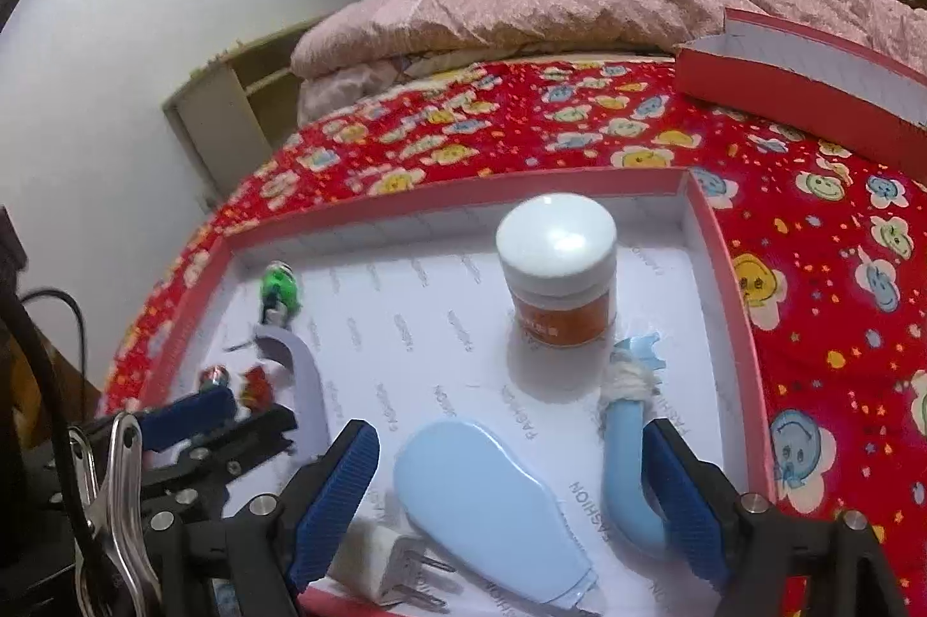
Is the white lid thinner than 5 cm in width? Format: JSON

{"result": true}

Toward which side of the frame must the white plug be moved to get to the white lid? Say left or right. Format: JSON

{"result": "right"}

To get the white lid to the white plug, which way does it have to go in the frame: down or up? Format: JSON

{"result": "down"}

